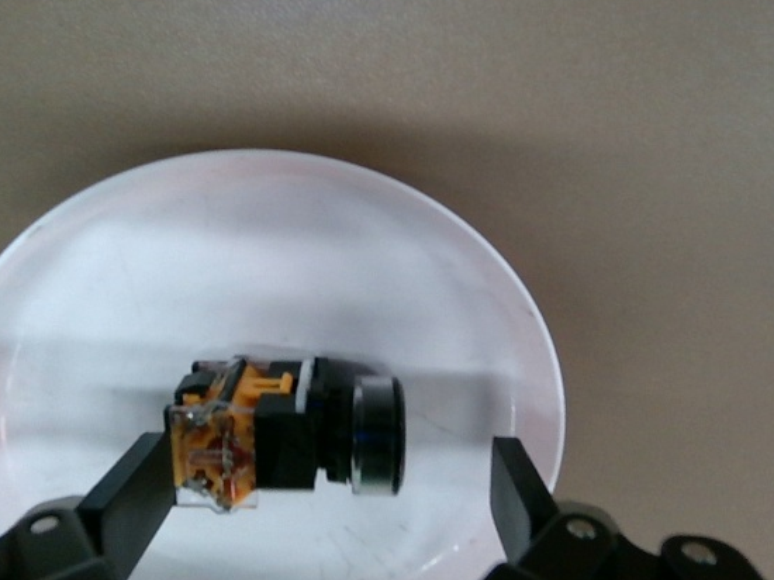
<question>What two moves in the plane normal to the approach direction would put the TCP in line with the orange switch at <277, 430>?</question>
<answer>Roughly 1.5 cm to the left and 1.2 cm up.</answer>
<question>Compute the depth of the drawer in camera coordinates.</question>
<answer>I can't find the drawer in this picture.</answer>
